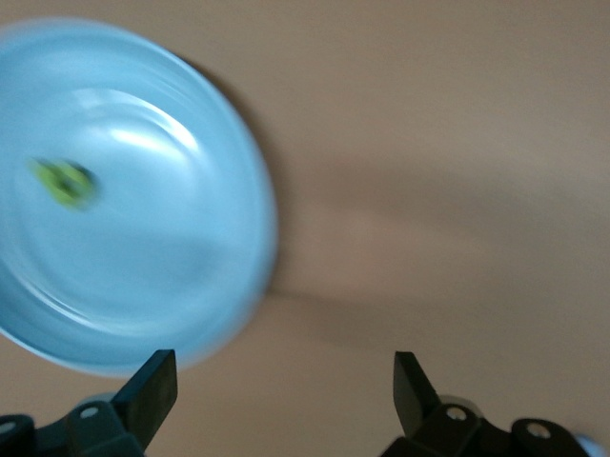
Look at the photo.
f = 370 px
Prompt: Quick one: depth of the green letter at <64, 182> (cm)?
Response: 21.6 centimeters.

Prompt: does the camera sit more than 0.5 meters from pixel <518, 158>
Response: No.

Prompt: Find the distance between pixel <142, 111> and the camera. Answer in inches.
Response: 8.3 inches.

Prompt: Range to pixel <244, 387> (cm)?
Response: 25.5 centimeters.

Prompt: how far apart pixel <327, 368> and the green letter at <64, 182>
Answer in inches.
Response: 8.0 inches.

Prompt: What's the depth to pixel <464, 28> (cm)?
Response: 20.1 centimeters.

